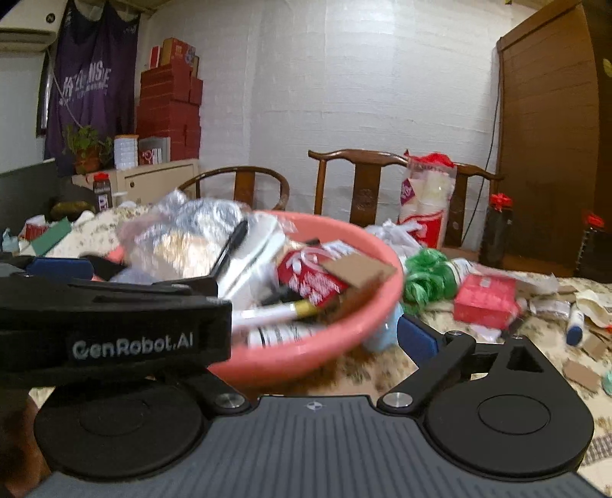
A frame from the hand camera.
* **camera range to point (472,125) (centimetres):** 134.7
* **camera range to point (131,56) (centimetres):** 135.4
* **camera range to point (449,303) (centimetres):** 42.8
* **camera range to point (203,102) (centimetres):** 158.0
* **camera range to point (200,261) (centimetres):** 26.9
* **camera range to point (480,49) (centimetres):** 118.2
